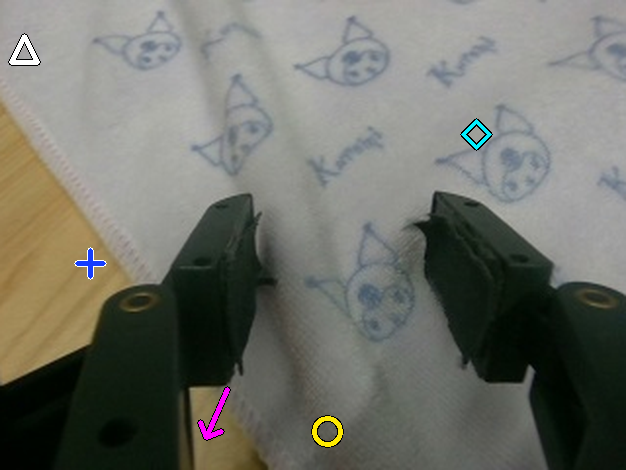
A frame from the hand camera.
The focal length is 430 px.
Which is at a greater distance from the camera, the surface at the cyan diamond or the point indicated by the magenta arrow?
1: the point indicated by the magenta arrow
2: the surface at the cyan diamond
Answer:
2: the surface at the cyan diamond
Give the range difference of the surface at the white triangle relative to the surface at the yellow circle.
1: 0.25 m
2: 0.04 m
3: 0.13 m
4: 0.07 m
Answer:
4: 0.07 m
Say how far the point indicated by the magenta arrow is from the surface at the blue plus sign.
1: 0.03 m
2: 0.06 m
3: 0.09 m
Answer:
2: 0.06 m
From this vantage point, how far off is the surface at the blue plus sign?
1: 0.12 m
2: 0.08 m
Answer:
1: 0.12 m
